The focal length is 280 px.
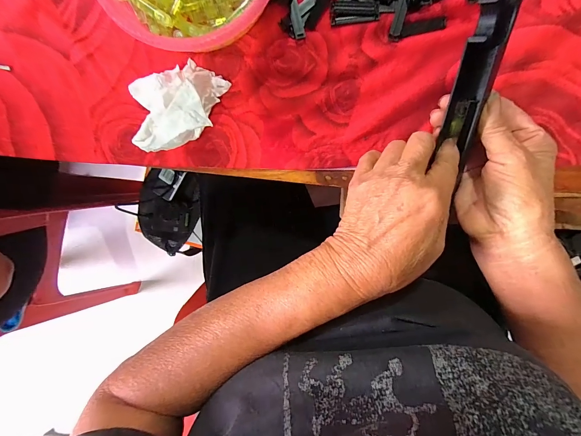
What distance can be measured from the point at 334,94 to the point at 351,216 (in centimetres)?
13.4

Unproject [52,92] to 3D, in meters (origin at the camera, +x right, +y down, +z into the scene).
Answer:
(-0.255, -0.134, 0.300)

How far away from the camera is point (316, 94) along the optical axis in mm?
281

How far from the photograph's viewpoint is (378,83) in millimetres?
277

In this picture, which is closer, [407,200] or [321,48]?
[407,200]

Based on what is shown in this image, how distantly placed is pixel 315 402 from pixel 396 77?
11.30 inches

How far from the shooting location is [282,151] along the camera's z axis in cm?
29.0

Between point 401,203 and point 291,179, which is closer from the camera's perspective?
point 401,203

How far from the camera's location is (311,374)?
194 millimetres

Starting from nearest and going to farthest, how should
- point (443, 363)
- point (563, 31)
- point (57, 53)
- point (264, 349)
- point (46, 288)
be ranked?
point (443, 363) < point (264, 349) < point (563, 31) < point (57, 53) < point (46, 288)

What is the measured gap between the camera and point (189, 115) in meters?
0.239

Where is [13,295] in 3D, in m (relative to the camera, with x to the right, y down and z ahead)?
(-0.449, 0.125, 0.453)

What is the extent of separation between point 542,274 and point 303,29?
0.301 meters

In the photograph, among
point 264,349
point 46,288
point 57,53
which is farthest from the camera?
point 46,288

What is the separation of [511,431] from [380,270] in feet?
0.359

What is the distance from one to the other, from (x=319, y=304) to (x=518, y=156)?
0.186 metres

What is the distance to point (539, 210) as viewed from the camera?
0.212m

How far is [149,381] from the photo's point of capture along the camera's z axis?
0.213 m

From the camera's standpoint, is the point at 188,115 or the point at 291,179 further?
the point at 291,179

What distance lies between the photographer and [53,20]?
0.944 ft

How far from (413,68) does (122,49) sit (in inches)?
11.52

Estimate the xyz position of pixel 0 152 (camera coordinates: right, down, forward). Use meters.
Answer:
(-0.312, -0.070, 0.301)

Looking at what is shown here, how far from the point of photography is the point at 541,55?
26.3 centimetres
